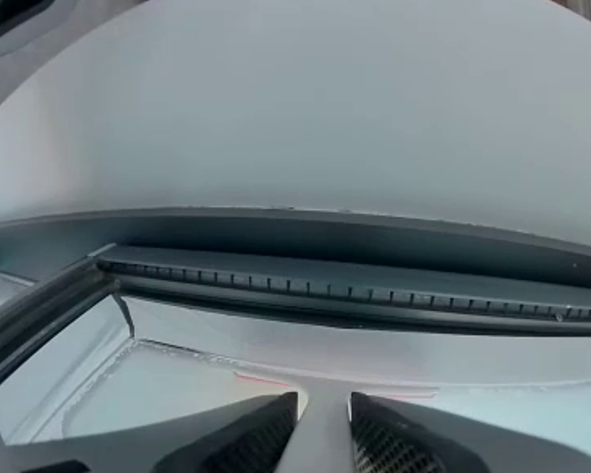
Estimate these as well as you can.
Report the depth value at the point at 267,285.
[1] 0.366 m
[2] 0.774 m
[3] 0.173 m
[3] 0.173 m
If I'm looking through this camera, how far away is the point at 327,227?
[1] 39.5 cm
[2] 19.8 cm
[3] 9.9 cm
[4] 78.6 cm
[2] 19.8 cm
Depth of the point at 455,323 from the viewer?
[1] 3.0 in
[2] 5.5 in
[2] 5.5 in
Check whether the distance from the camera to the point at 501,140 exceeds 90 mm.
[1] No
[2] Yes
[2] Yes
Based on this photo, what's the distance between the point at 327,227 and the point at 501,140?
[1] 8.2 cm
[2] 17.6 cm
[2] 17.6 cm
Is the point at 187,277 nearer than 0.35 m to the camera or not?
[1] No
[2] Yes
[2] Yes
